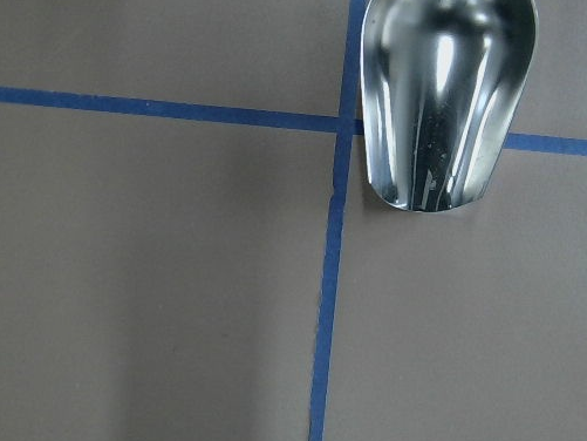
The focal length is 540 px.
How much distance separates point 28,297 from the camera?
350 millimetres

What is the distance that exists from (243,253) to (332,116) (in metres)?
0.103

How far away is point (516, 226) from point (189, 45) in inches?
9.26

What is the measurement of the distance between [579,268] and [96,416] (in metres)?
0.316

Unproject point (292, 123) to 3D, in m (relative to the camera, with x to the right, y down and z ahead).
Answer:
(-0.001, -0.061, 0.342)

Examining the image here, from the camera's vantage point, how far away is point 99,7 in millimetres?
351

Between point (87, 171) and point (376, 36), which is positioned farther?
point (87, 171)

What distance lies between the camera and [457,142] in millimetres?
309

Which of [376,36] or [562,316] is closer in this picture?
[376,36]

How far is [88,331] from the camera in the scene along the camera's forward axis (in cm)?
34.8

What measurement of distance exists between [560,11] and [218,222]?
0.252 meters

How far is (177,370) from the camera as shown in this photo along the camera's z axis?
0.344m

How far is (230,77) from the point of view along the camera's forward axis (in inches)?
13.58

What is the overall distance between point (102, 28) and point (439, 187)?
9.23 inches

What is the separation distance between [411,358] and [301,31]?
217 mm

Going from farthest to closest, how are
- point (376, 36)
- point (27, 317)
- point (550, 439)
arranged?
1. point (27, 317)
2. point (550, 439)
3. point (376, 36)

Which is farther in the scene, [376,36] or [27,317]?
[27,317]

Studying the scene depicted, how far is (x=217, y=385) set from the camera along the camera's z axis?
34.2 centimetres

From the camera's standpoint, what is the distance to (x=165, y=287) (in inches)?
13.58

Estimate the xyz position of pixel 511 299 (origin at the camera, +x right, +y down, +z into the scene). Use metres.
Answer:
(0.135, 0.049, 0.331)

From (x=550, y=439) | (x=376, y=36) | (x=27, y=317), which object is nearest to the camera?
(x=376, y=36)

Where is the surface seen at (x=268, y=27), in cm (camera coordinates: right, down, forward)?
(-1.5, -12.2, 34.4)

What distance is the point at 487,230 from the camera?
0.333m
